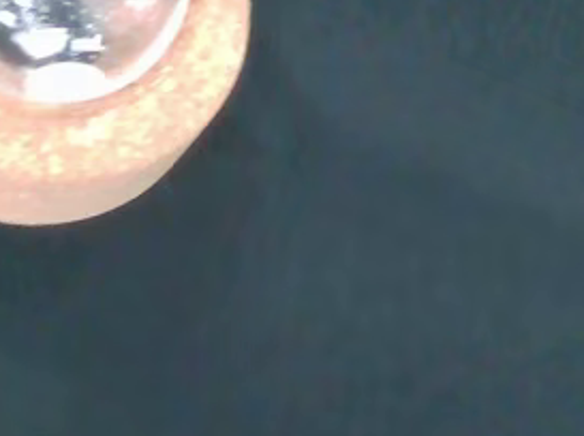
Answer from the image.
The distance from the camera to the surface at 236,178 comes out to 27.5 cm.
From the viewpoint of this photo, the surface at 495,379 is 28.4 cm away.
Along the camera's viewing axis, the surface at 390,315 is 27.9 cm out.
Measured point to point, the surface at 495,379 and the surface at 390,315 are 2.8 cm apart.
The actual distance between the surface at 236,178 and the surface at 185,383 is close to 4.5 cm.
The depth of the surface at 460,176 is 29.5 cm.
A string stretched from the surface at 336,58 to the surface at 512,144 would measure 4.6 cm.
For the surface at 512,144 versus the surface at 185,383, the deeper object is the surface at 512,144.
